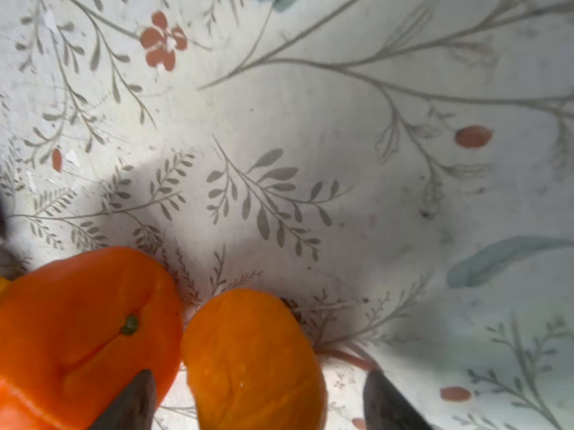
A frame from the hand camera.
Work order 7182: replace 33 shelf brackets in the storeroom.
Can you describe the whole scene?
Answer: Two orange, rounded items that look like fruit or vegetables sit in the lower left on a pale surface printed with leafy sprigs and small reddish flowers. Dark, blurry gripper tips show at the bottom edge. Most of the patterned surface is otherwise clear.
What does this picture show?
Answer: It shows two shiny orange pieces of produce on a pale, leaf-patterned surface, seen from just above a gripper.
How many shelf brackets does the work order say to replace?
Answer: 33 shelf brackets
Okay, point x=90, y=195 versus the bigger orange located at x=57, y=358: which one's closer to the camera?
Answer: The bigger orange located at x=57, y=358, by the look of it.
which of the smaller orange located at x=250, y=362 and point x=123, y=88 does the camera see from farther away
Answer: Point x=123, y=88, I'd say.
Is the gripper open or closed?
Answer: The gripper looks open, with its two dark fingertips apart at the bottom edge.
